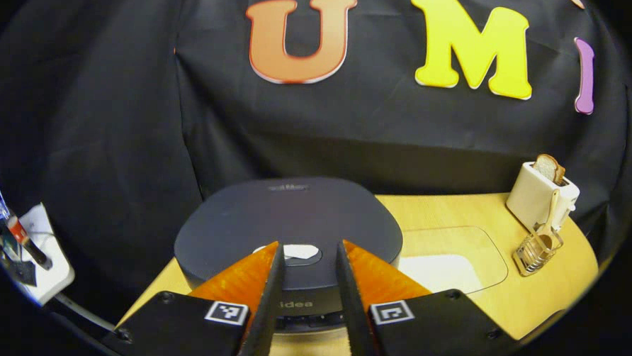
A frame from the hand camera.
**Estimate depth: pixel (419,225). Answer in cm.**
49.5

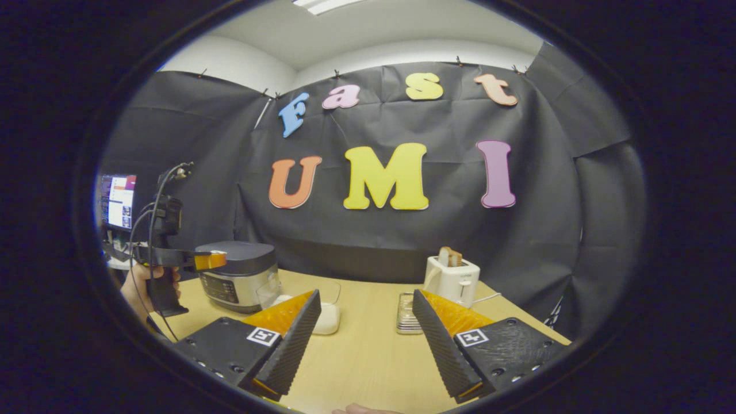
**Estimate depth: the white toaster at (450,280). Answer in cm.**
45.1

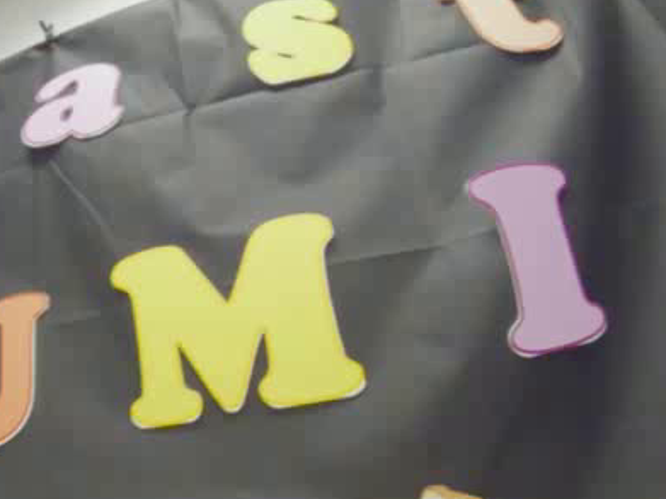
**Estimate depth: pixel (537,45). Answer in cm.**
93.9

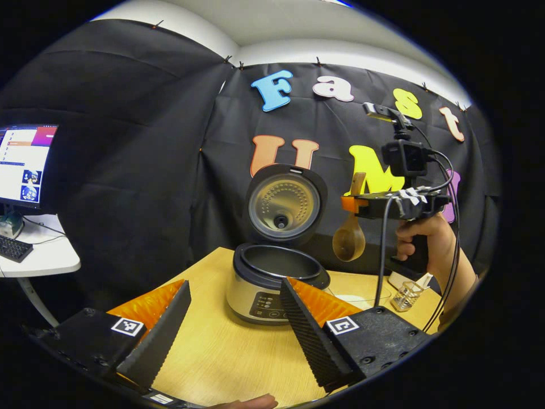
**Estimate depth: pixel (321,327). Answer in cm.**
7.4

